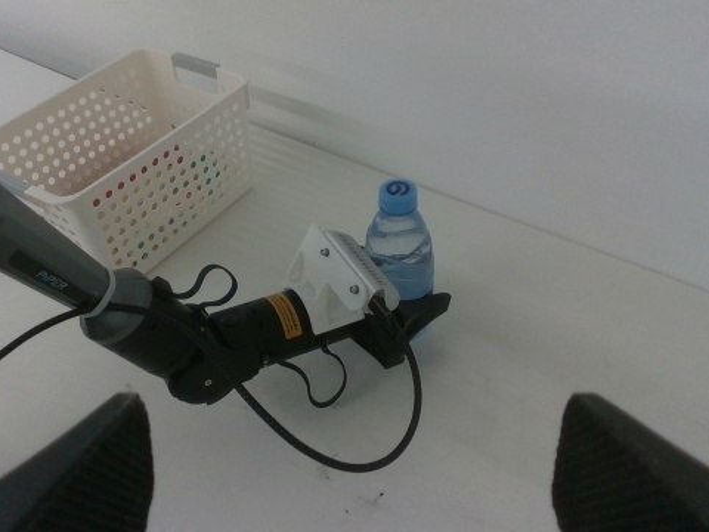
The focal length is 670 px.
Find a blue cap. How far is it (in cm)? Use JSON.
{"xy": [398, 191], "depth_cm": 52.4}
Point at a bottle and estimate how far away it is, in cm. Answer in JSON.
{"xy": [398, 246], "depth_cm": 55.2}
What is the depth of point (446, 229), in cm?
74.4
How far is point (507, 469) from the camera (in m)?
0.534
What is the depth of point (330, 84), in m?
0.821
